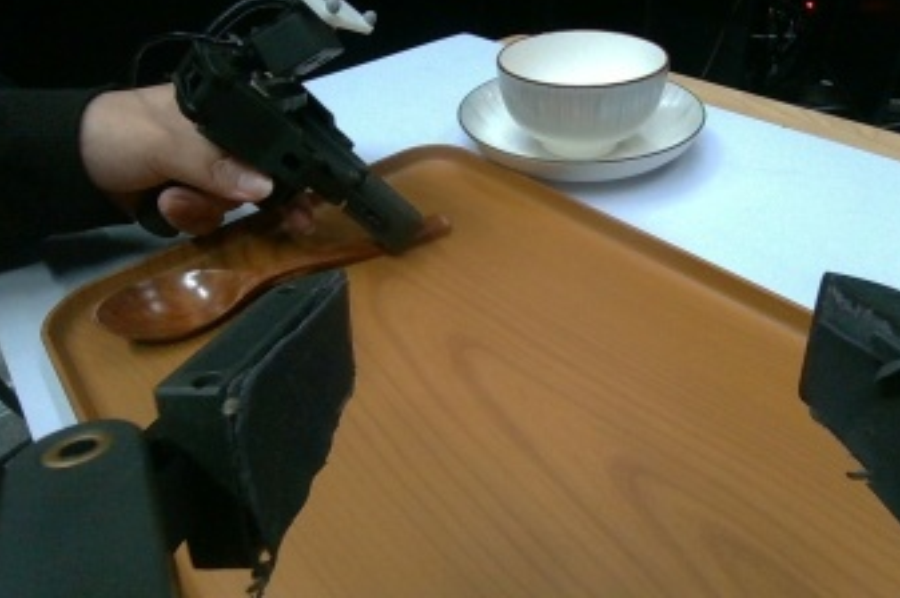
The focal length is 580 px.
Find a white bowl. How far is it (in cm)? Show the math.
Position in the image: (572, 100)
Edges: (503, 94), (660, 94)
Size in pixels = 660 - 503 = 157 px
True size: about 10.0 cm
Depth = focal length * true size / size in pixels = 580 * 10.0 / 157 = 36.9 cm
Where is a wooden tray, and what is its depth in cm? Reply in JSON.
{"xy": [586, 455], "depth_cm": 22.7}
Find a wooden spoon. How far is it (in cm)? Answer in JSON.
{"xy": [177, 303], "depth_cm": 29.4}
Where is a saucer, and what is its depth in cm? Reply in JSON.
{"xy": [660, 142], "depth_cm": 39.6}
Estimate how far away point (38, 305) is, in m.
0.307
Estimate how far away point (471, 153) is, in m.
0.410
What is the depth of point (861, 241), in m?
0.335
